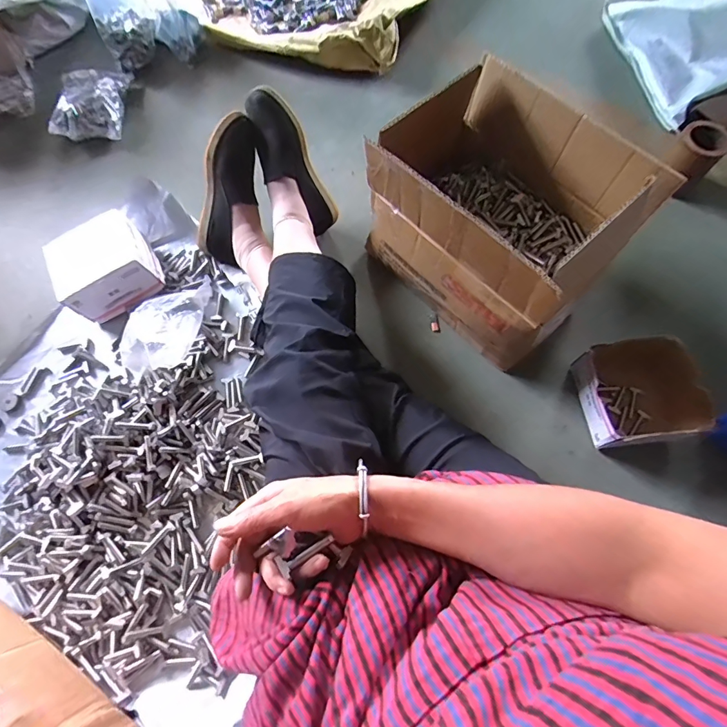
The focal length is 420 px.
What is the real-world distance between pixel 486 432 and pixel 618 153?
1.425 feet

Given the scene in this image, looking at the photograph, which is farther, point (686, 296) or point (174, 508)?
point (686, 296)

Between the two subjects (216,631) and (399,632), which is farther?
(216,631)

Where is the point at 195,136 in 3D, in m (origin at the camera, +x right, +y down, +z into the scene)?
(-0.370, -0.500, 0.925)

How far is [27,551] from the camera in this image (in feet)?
2.071

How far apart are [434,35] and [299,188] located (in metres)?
0.612

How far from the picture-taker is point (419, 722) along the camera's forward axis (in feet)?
0.854

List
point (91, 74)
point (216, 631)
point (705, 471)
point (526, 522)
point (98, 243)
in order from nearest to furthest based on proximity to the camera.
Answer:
point (526, 522) → point (216, 631) → point (705, 471) → point (98, 243) → point (91, 74)

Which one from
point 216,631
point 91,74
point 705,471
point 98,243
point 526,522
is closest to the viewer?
point 526,522

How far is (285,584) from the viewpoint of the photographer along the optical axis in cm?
33.8

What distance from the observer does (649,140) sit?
906 mm

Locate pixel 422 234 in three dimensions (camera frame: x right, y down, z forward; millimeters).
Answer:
(87, -190, 621)

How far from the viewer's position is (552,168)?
2.096 ft

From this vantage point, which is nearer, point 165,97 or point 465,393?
point 465,393

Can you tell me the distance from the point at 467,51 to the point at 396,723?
3.664 feet

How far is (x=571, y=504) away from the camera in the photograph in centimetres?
30.6

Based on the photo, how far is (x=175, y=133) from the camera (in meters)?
0.929

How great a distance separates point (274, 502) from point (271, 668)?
0.405ft

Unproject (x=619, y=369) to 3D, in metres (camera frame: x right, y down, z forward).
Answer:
(0.405, 0.010, 0.667)

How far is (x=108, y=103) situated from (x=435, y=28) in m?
0.762

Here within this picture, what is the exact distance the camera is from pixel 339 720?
11.38 inches

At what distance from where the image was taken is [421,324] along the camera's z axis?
0.763m

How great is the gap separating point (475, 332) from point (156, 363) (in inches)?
19.59
